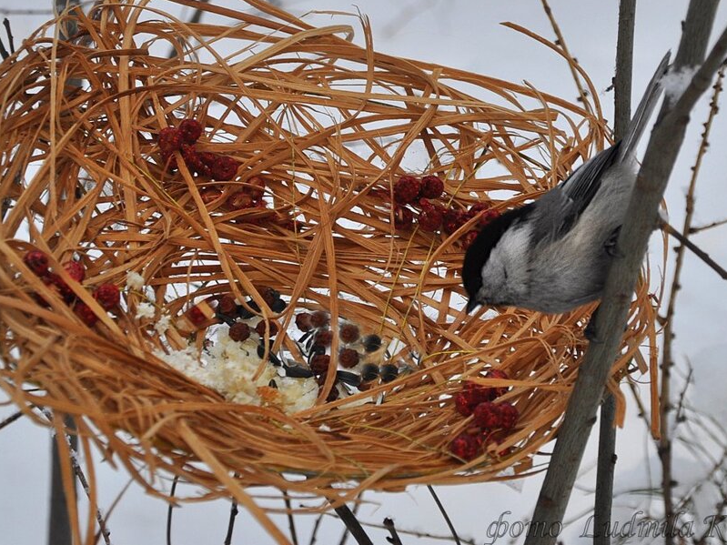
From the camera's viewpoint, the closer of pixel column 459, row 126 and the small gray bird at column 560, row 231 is the small gray bird at column 560, row 231.
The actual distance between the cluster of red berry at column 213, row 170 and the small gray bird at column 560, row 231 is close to 0.141 meters.
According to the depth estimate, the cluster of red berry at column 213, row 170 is 0.577 meters from the camera.
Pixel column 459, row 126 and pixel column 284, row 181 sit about 0.073 meters from each other.
